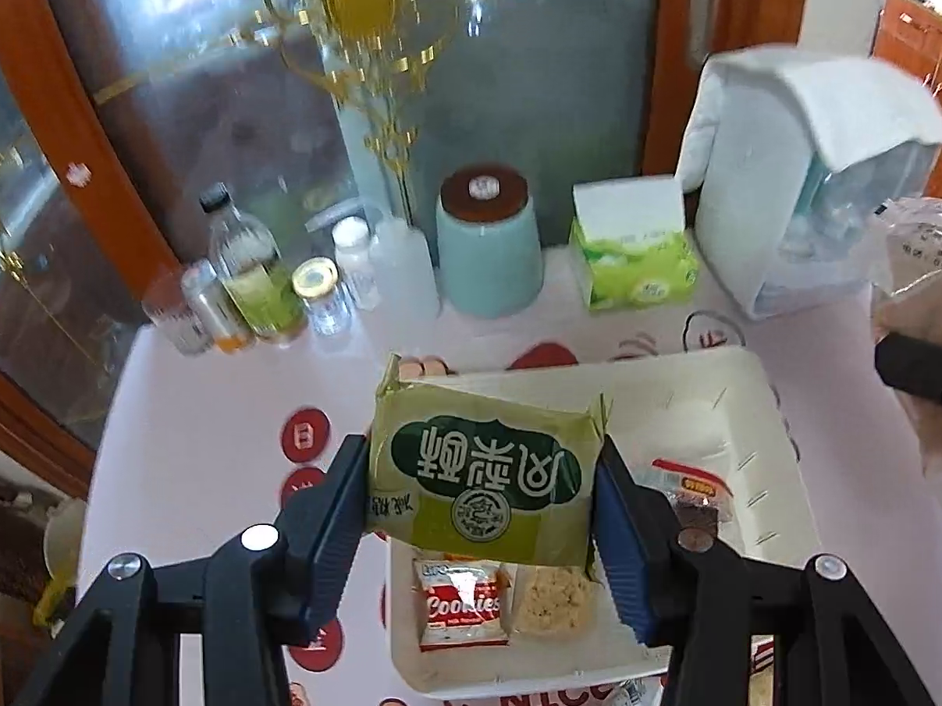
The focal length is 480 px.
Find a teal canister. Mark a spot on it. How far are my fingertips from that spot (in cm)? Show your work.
Where the fingertips would meet: pixel (469, 451), depth ≈ 13.1 cm
Teal canister: pixel (488, 249), depth ≈ 45.0 cm
Forward = object depth - fingertip depth = 45.0 - 13.1 = 31.9 cm
Right of the fingertips ≈ 1.8 cm
Down from the fingertips ≈ -10.7 cm
Distance = √(forward² + right² + down²) = √(31.9² + 1.8² + (-10.7)²) = 33.7 cm
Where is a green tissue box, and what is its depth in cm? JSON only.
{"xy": [634, 249], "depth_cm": 47.4}
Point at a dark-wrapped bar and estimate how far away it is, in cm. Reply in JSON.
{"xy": [696, 499], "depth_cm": 32.5}
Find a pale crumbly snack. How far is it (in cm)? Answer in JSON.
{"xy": [555, 600], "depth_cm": 31.2}
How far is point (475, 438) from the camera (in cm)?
10.6
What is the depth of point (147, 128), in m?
0.389
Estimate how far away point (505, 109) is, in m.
0.470
